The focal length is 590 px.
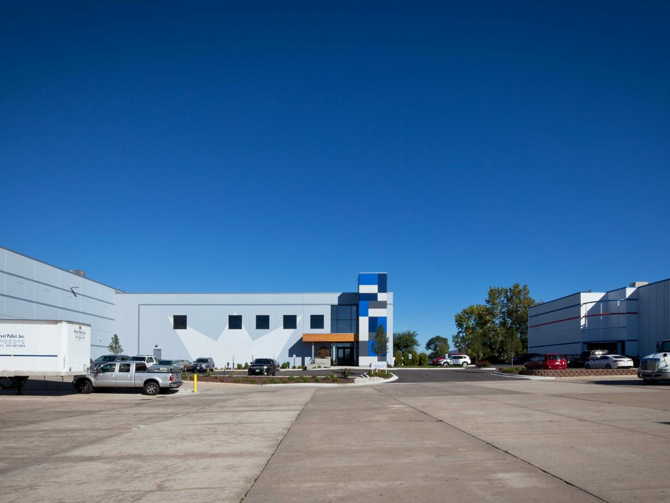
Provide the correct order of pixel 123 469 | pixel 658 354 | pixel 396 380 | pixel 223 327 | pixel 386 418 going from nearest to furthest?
1. pixel 123 469
2. pixel 386 418
3. pixel 658 354
4. pixel 396 380
5. pixel 223 327

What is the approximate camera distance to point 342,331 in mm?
72555

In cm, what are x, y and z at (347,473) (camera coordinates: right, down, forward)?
(20, 358, 951)

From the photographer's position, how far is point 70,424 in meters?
17.3

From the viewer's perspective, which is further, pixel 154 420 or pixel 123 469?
pixel 154 420

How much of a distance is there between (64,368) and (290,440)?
20338 mm

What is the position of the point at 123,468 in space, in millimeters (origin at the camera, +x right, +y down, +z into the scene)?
(-3698, 3791, 10302)

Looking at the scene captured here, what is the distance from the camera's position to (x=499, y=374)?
49395 mm

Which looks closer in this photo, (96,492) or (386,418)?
(96,492)

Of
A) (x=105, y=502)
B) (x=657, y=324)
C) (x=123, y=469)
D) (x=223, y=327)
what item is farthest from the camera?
(x=223, y=327)

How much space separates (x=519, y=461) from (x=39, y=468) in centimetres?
843

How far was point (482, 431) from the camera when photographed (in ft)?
45.9

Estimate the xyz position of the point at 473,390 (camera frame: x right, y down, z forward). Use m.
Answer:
(7.00, 7.05, 29.73)

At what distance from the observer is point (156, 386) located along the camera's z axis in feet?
103

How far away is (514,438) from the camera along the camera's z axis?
1281 cm

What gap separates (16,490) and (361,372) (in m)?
47.7

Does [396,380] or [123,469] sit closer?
[123,469]

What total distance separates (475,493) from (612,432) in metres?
7.06

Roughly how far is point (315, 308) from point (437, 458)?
62317 mm

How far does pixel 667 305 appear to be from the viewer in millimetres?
56717

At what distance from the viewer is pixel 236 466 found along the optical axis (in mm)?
10439

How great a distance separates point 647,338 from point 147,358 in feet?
162

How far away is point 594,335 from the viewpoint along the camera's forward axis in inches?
2631
